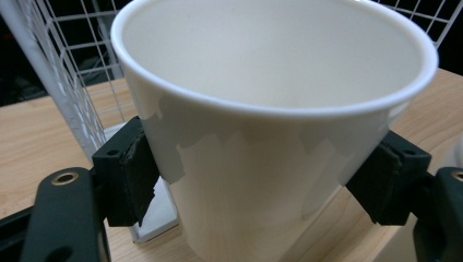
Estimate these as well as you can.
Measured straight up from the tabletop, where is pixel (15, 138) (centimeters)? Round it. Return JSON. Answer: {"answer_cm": 0}
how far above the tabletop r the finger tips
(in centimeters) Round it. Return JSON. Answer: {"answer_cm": 12}
